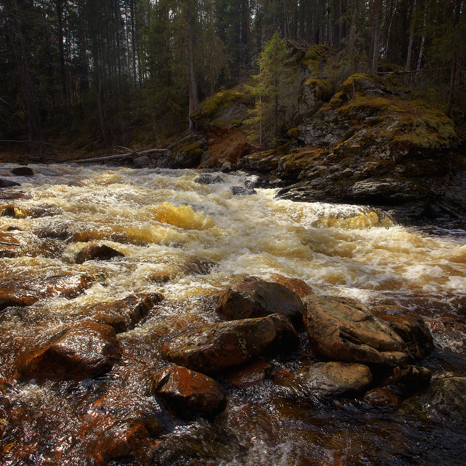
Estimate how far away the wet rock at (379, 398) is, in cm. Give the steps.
Opposite edges: (364, 397), (397, 398)
Real size ≈ 33.4 cm
Size in the image = √((397 - 364)² + (398 - 397)²) = 33 px
Focal length ≈ 290 px
Distance from the camera = focal length · real size / size in the image = 290 · 33.4 / 33 = 293.5 cm
